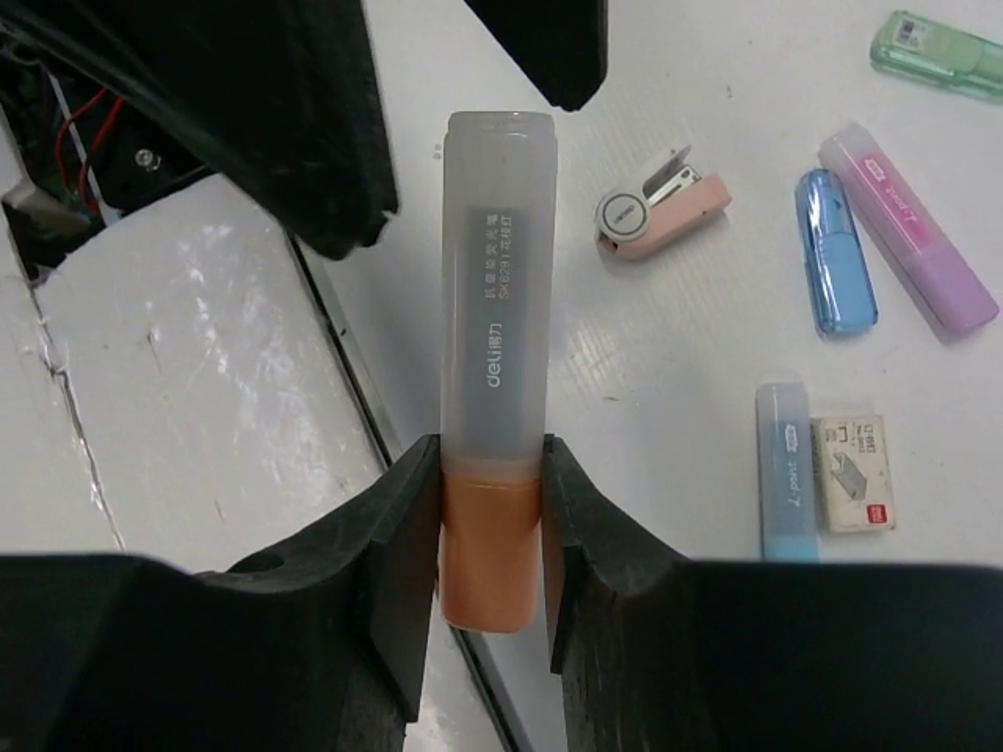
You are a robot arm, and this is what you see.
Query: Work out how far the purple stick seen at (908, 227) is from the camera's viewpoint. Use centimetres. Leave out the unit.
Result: 29.7
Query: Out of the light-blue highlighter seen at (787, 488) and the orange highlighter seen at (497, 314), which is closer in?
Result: orange highlighter
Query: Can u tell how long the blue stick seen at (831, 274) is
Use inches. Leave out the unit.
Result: 3.4
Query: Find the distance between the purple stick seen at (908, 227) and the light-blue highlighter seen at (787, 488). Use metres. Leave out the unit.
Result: 0.141
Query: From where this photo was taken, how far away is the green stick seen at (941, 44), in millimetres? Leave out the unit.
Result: 311
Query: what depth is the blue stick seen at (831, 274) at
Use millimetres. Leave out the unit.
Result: 300
